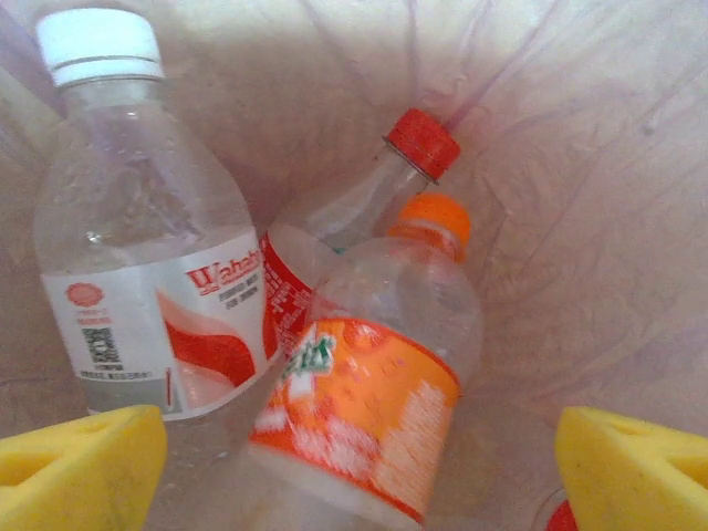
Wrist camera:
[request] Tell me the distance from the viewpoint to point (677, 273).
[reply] It's about 13.3 cm away.
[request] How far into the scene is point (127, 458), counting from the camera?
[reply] I'd estimate 8.0 cm.
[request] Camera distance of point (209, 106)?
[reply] 19.1 cm, roughly.
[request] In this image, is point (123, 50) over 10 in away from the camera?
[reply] No.
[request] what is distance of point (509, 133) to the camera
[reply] Point (509, 133) sits about 16.8 cm away.
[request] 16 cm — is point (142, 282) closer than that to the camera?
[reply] Yes.
